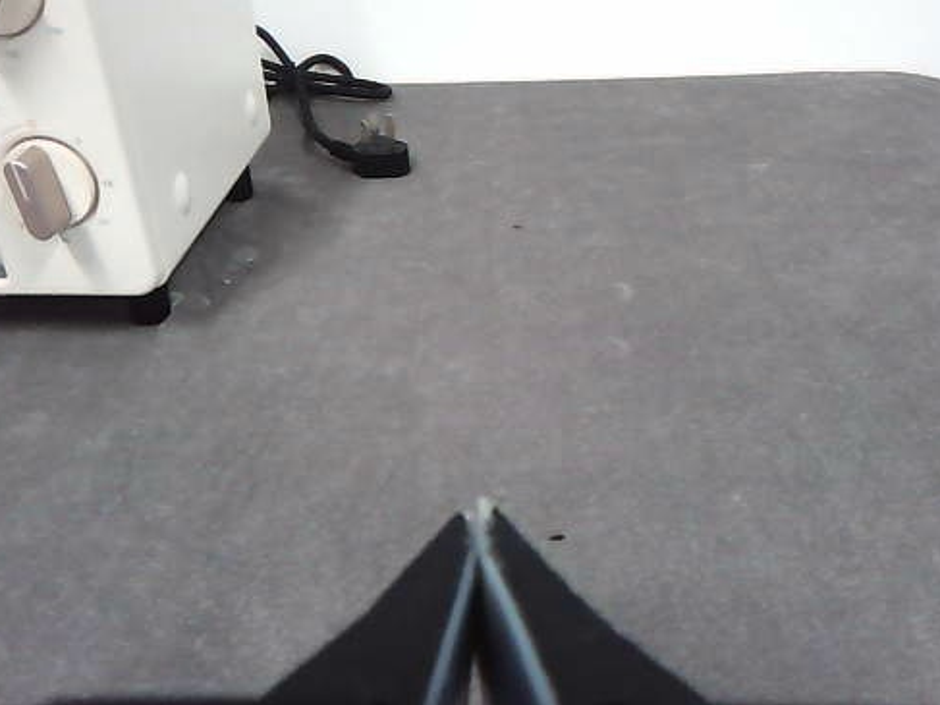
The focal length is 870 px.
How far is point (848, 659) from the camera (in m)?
0.250
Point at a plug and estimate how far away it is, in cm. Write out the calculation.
Location: (381, 155)
Edge pixels: (354, 145), (406, 145)
Size in pixels = 406 − 354 = 52 px
Physical size ≈ 3.4 cm
Depth = focal length × physical size ÷ size in pixels = 870 × 3.4 ÷ 52 = 56.9 cm
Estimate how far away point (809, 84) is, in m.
0.704
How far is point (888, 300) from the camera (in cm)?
41.8
